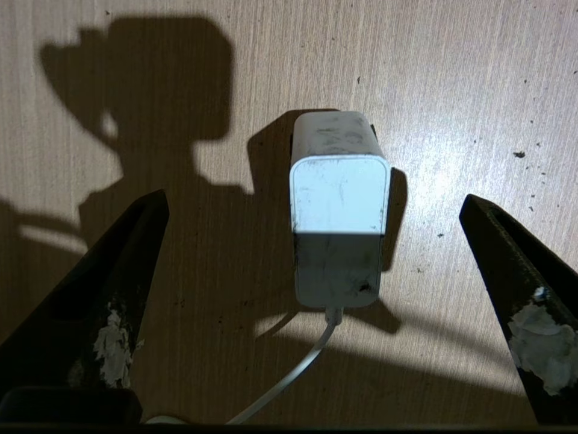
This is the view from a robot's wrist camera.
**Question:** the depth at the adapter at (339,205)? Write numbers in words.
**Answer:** one hundred eleven millimetres

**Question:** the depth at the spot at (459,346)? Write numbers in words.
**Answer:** one hundred seventy-five millimetres

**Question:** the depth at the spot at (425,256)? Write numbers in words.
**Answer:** one hundred sixty-seven millimetres

